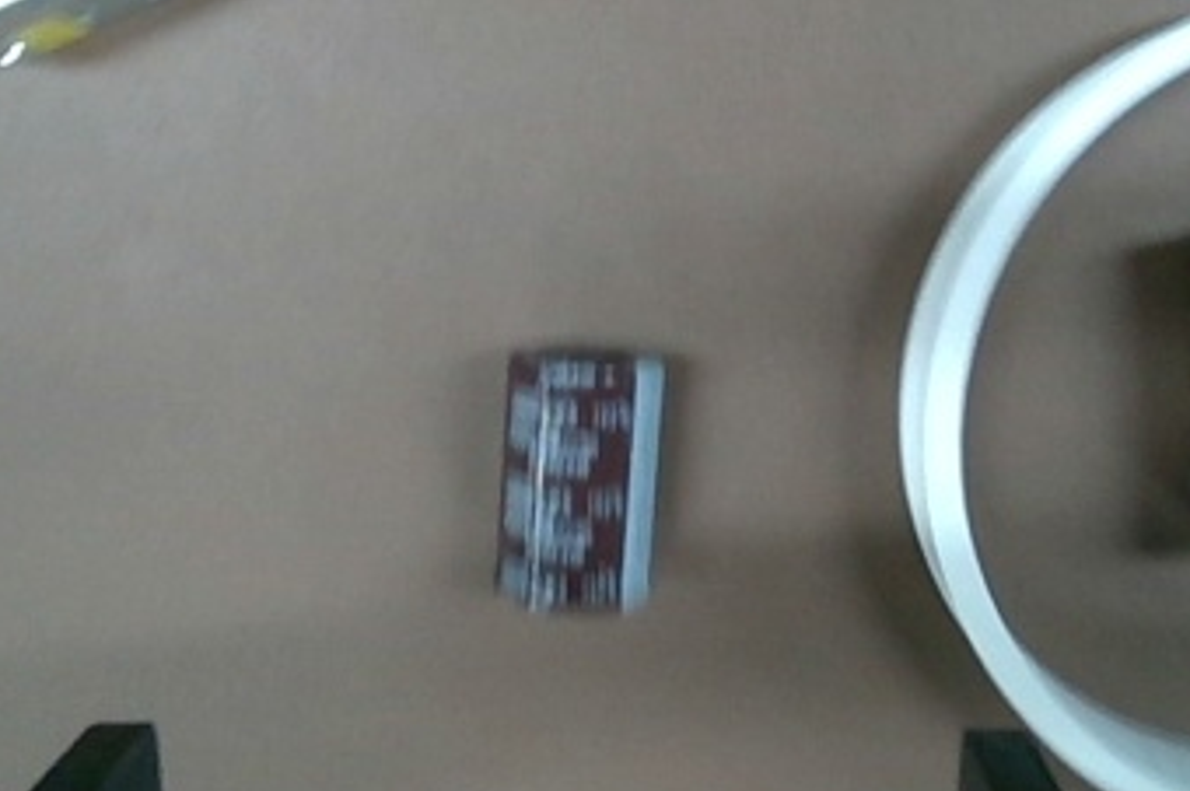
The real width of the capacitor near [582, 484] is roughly 3 centimeters.
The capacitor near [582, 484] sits 25 centimeters from the camera.
